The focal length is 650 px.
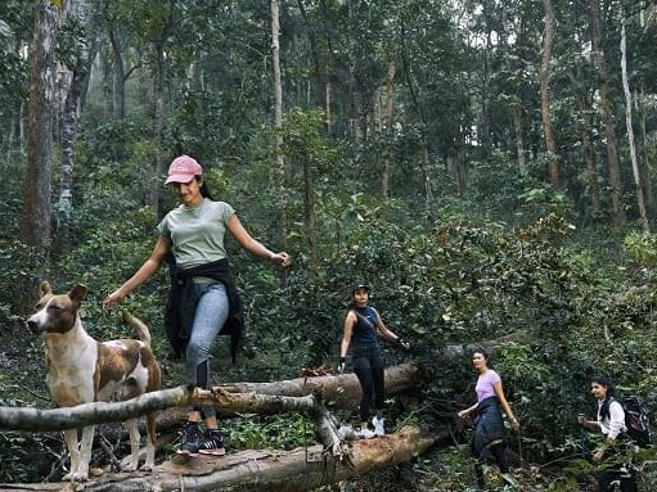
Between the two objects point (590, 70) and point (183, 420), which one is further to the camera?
point (590, 70)

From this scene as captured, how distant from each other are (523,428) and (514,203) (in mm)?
14288

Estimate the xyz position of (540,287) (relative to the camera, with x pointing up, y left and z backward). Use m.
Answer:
(-0.59, -3.04, -9.13)

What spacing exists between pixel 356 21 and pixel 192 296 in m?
20.3

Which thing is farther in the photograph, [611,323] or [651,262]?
[651,262]

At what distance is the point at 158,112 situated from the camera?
16.9 m

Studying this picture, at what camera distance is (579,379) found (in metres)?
8.73

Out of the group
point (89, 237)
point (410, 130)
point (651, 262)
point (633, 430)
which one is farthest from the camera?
point (410, 130)

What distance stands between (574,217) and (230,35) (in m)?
14.4

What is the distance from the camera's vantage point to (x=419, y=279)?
30.9 feet

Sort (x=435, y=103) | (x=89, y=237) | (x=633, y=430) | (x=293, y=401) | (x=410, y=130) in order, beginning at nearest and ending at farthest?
(x=293, y=401) → (x=633, y=430) → (x=89, y=237) → (x=410, y=130) → (x=435, y=103)

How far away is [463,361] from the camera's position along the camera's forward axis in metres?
9.38

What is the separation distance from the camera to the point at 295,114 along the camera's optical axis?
1250cm

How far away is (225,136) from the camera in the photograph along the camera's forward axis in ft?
61.3

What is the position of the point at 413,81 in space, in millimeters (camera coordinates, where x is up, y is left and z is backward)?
(6984, -3614, -27288)

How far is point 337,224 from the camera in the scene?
11.5 meters

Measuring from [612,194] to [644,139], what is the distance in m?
10.3

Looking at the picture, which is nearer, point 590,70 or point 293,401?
point 293,401

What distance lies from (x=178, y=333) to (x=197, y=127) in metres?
14.8

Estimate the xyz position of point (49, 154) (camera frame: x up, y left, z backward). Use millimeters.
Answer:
(1442, 4386, -10486)

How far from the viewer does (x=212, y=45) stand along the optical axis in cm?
1961

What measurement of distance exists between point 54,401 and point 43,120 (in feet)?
26.0

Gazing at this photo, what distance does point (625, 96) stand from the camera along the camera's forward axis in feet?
96.3
